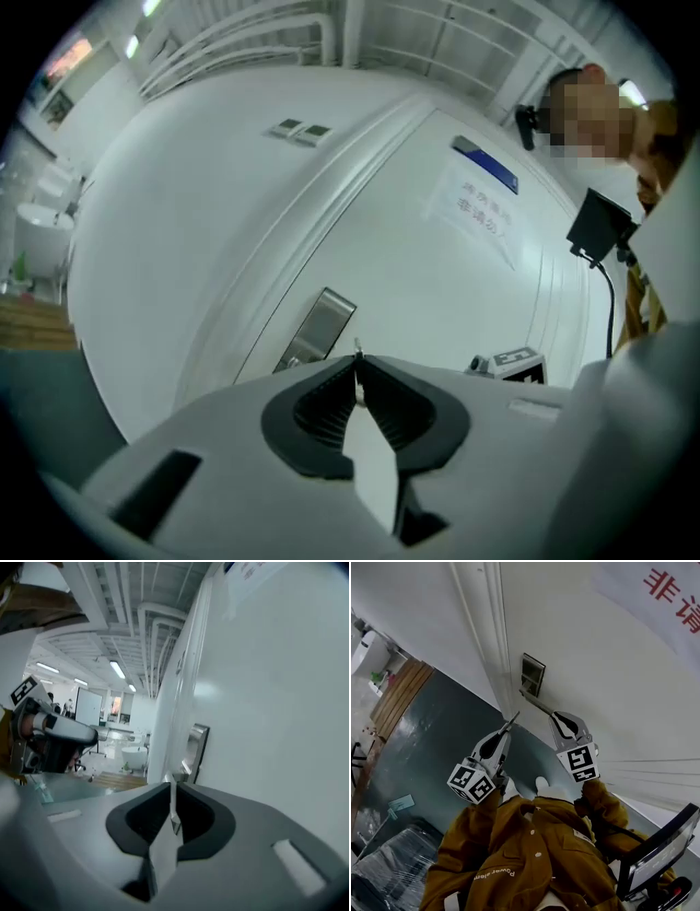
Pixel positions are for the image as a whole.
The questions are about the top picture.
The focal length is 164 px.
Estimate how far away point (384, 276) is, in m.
0.313
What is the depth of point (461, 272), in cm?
32.1
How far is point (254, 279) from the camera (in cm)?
28.3
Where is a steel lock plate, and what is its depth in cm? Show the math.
Pixel: (317, 328)
Opposite edges: (298, 327), (333, 348)
Span in pixels = √((333 − 298)² + (348 − 327)²) = 41 px
Physical span ≈ 7.1 cm
Distance = focal length × physical span / span in pixels = 164 × 7.1 / 41 = 28.4 cm
